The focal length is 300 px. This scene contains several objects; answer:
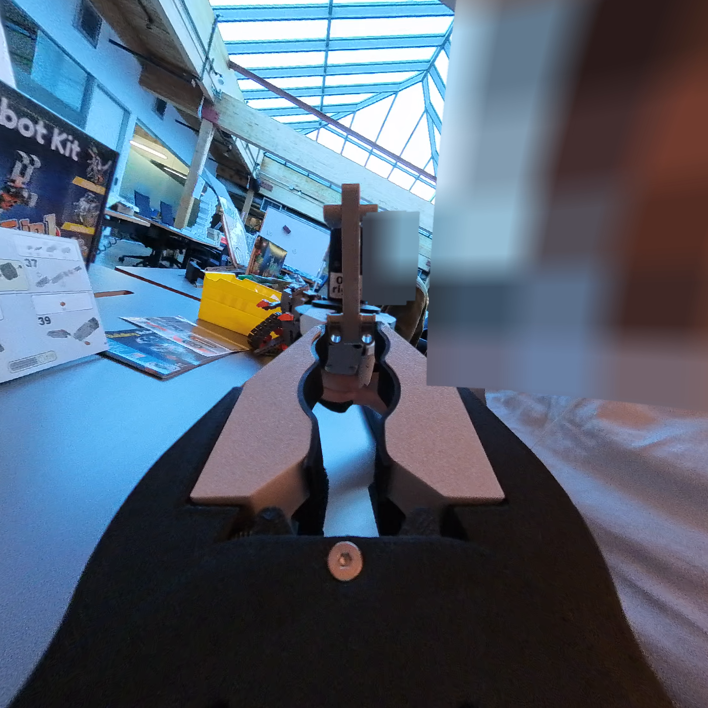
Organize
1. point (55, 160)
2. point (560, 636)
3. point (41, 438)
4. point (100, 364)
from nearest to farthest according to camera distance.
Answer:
point (560, 636) → point (41, 438) → point (55, 160) → point (100, 364)

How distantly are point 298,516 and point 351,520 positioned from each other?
5.2 cm

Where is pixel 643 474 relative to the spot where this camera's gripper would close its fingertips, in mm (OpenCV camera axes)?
(204, 99, 56)

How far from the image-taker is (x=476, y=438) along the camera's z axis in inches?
3.00

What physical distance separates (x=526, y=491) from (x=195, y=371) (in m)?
0.432

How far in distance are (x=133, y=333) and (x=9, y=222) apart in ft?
0.656

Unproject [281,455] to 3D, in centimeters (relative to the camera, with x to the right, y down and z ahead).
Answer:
(-1.8, 2.5, 7.3)

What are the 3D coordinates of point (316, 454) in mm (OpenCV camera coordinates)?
(-9, 25, 75)

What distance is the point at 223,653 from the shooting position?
0.134ft

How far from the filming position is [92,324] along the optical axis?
339 mm

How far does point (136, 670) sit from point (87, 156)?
434 mm

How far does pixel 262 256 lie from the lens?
135.8 centimetres

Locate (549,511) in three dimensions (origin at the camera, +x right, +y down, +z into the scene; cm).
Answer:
(4.0, 3.2, 6.1)

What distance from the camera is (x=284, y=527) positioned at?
2.30 inches

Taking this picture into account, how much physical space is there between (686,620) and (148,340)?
589mm

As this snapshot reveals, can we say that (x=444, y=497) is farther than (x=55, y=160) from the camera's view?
No

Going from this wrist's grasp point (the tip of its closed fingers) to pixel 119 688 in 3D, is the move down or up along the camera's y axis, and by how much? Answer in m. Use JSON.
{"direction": "down", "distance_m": 0.057}

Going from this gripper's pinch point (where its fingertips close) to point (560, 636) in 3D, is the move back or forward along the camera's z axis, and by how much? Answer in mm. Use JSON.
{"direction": "back", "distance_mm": 111}

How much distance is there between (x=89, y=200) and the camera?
0.327 m

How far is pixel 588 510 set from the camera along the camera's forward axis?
23.2 centimetres

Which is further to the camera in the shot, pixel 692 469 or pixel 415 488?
pixel 692 469

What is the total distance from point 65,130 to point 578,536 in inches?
17.53

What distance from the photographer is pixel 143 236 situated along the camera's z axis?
3969 mm

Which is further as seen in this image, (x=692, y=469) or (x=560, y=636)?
(x=692, y=469)

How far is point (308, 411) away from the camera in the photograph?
0.285ft

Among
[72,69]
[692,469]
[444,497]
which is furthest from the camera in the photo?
[72,69]

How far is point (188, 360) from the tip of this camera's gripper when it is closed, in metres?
0.360
